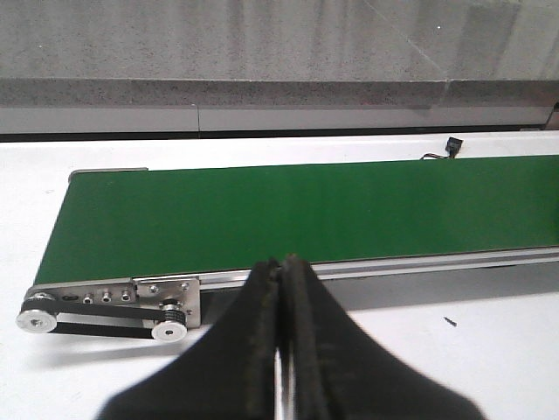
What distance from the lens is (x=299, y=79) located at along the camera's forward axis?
0.627 meters

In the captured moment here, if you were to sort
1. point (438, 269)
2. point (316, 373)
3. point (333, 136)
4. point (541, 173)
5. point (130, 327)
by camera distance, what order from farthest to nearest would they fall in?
point (333, 136) > point (541, 173) > point (438, 269) > point (130, 327) > point (316, 373)

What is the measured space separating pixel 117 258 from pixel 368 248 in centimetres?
22.2

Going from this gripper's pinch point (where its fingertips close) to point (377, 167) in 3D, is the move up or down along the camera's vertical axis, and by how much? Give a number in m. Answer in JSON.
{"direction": "up", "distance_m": 0.062}

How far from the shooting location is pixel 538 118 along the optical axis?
0.736 meters

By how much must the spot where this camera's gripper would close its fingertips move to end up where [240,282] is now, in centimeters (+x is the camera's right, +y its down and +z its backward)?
(-3.4, 4.5, -25.7)

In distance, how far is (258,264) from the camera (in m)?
0.109

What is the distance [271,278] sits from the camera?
0.324 ft

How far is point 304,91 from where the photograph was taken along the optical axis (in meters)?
0.634

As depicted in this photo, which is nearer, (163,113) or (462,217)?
(462,217)

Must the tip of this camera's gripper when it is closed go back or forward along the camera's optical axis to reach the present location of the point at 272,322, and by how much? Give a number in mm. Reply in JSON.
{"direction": "back", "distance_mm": 33}

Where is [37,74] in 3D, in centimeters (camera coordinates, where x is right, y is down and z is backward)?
(-32.0, -15.4, -57.1)

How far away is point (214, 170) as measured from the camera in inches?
18.83

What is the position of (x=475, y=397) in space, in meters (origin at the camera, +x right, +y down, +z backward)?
(0.166, 0.174, -0.370)

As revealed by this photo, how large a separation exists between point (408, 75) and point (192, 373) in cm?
67.1

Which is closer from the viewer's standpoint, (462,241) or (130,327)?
(130,327)

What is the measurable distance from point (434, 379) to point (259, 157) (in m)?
0.369

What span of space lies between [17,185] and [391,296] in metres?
0.466

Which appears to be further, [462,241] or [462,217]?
[462,217]

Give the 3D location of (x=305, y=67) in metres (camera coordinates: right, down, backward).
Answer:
(0.038, -0.190, -0.661)

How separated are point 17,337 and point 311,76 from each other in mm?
479

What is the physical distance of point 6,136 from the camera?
0.616 meters

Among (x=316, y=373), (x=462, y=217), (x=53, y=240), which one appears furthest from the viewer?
(x=462, y=217)

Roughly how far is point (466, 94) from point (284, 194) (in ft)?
1.324

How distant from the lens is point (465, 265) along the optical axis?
0.408 m

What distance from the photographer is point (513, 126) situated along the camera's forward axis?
74.6 cm

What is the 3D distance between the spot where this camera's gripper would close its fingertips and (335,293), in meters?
0.343
